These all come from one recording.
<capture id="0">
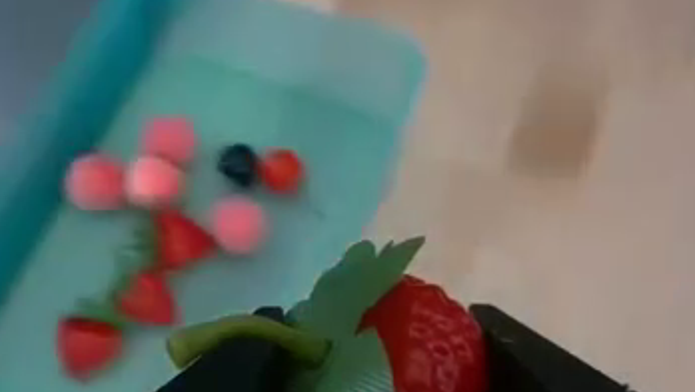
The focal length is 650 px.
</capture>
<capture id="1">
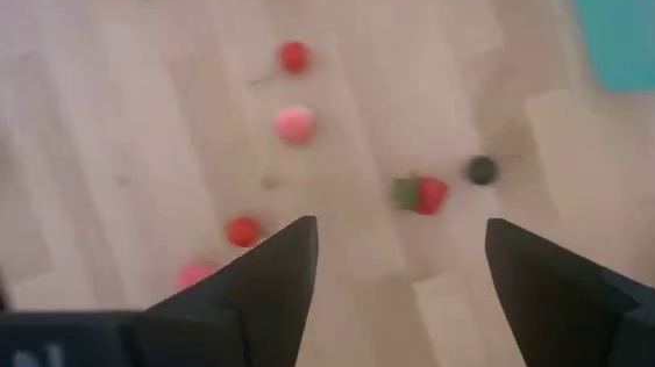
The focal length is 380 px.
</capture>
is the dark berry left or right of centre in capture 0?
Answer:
Left
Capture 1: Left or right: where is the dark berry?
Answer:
Right
